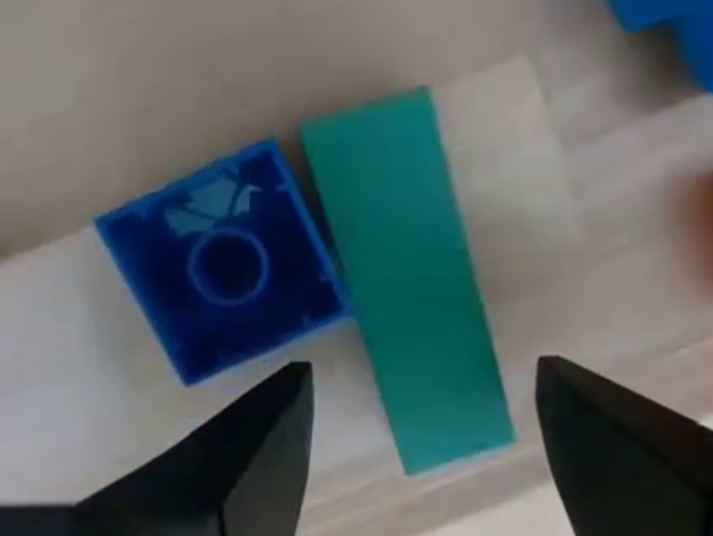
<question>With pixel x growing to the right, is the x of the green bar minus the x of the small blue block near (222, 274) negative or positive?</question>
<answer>Positive</answer>
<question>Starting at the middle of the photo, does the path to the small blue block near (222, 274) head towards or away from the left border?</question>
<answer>Towards</answer>
